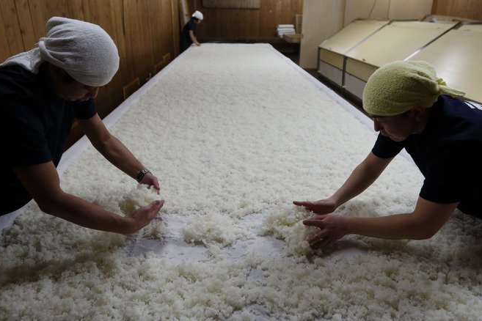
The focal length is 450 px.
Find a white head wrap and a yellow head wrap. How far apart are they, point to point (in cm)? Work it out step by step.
White head wrap: pixel (73, 52), depth ≈ 134.0 cm
Yellow head wrap: pixel (403, 88), depth ≈ 130.8 cm
Offset in the image plane ≈ 97.3 cm
Depth offset = 134.0 − 130.8 = 3.2 cm
Distance = √(offset in the image plane² + depth offset²) = √(97.3² + 3.2²) = 97.4 cm
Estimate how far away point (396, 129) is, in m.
1.396
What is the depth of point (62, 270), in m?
1.548
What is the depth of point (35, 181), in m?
1.315
